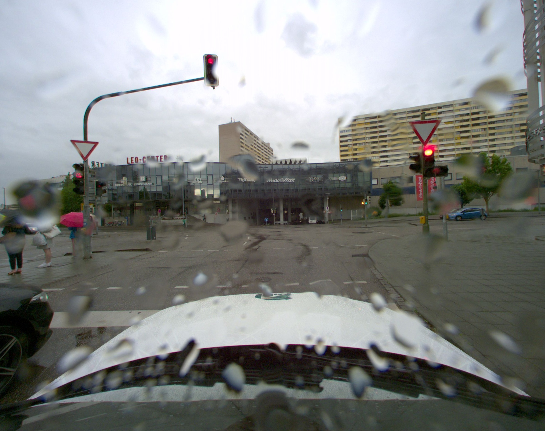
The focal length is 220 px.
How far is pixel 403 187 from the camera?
164ft

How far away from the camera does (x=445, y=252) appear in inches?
283

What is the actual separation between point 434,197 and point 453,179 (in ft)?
31.5

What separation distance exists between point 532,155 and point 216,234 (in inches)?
741

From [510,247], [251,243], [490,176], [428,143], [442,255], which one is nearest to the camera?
[428,143]

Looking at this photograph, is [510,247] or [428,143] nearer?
[428,143]

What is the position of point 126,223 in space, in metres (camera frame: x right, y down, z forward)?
(-30.36, 1.69, 46.06)

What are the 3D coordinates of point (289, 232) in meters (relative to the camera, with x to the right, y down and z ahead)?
(1.40, 1.34, 17.98)

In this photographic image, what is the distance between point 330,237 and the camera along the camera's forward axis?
43.3ft

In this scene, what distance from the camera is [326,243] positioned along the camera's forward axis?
1034 cm

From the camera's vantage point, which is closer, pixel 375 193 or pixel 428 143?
pixel 428 143

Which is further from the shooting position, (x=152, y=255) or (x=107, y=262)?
(x=152, y=255)

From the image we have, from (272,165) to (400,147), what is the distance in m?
36.6

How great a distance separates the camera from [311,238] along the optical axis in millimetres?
12808

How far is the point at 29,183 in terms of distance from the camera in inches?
2741

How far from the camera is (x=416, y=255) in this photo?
707 centimetres

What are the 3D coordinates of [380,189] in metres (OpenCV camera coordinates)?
(24.87, -6.06, 51.55)

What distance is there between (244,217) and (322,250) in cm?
4581

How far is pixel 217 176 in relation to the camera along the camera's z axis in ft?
143

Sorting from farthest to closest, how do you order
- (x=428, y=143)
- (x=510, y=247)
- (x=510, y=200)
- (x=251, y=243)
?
(x=510, y=200) > (x=251, y=243) > (x=510, y=247) > (x=428, y=143)

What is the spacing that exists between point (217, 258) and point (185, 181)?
127 ft

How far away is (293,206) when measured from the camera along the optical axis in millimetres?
57998

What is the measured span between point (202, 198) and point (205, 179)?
3.64 m
